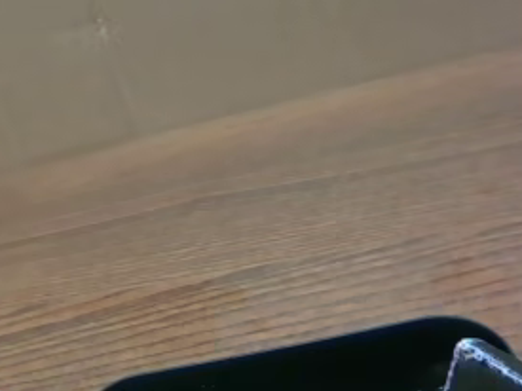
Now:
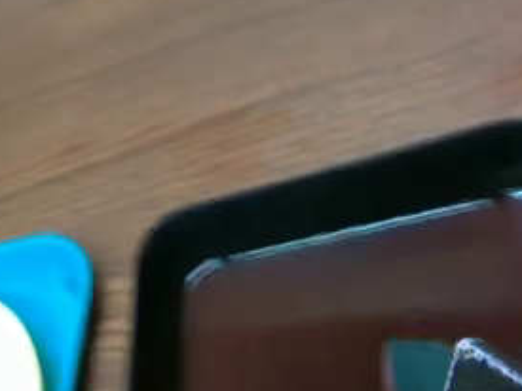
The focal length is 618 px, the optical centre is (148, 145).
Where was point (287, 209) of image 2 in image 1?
[233, 388]
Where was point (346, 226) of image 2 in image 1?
out of view
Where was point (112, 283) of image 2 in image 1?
out of view
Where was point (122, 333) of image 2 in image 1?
out of view
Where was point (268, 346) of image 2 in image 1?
out of view
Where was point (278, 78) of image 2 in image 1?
[235, 257]
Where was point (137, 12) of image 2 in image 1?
[109, 180]
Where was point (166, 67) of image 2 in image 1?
[130, 236]
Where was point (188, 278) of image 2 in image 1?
out of view
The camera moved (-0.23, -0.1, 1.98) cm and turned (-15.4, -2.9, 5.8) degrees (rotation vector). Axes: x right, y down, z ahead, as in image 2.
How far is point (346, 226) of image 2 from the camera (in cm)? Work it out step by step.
In image 1: out of view, so can't triangulate
Estimated depth ≈ 29.1 cm
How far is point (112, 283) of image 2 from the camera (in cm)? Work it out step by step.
In image 1: out of view, so can't triangulate
Estimated depth ≈ 34.2 cm
